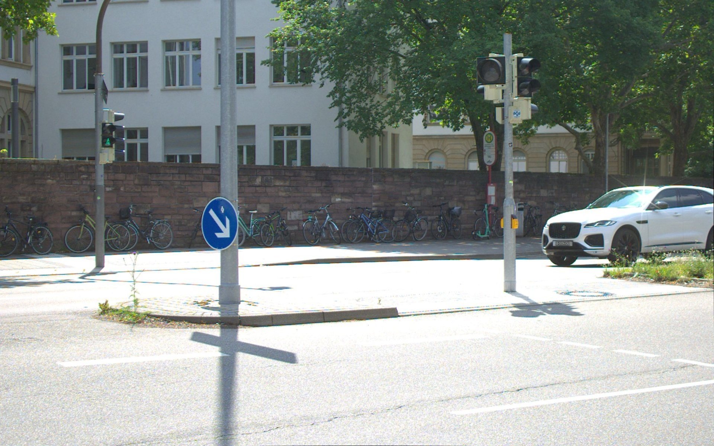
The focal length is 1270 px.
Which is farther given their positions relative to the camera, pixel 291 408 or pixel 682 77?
pixel 682 77

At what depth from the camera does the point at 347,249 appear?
34622 mm

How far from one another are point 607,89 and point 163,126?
17741 mm

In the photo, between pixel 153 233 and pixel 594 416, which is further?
pixel 153 233

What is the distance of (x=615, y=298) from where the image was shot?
1688 cm

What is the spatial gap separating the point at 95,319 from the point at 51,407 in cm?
542

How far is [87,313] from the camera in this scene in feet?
49.0

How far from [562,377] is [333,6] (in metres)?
30.7

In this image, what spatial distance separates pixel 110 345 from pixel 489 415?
456 centimetres

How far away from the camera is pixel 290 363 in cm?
1087

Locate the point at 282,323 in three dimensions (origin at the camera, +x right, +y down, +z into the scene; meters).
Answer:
(-0.76, 1.10, 13.43)

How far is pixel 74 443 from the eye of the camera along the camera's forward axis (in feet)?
24.7

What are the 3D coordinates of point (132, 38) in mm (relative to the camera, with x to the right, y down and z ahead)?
(-9080, -7288, 52057)

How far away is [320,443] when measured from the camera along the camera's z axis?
7705mm

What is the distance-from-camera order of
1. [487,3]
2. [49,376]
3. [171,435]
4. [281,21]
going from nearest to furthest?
[171,435], [49,376], [487,3], [281,21]

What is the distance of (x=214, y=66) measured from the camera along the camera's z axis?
2007 inches

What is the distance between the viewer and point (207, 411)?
8551mm

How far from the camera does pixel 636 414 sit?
8.79m

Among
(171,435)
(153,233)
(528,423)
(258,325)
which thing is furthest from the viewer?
(153,233)

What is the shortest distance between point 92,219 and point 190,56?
2107 cm

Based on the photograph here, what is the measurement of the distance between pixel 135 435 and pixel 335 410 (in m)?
1.53

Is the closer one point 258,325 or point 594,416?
point 594,416

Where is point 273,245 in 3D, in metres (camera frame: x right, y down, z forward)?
(-2.23, 0.75, 35.19)
